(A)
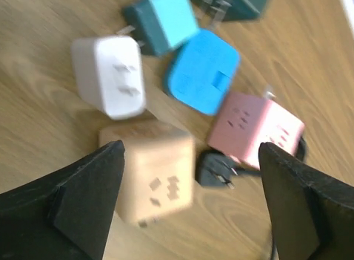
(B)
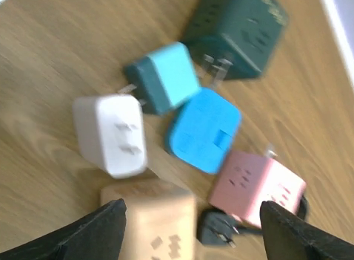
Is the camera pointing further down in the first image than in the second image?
Yes

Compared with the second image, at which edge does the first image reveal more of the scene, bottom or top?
Bottom

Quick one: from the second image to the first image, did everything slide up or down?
Up

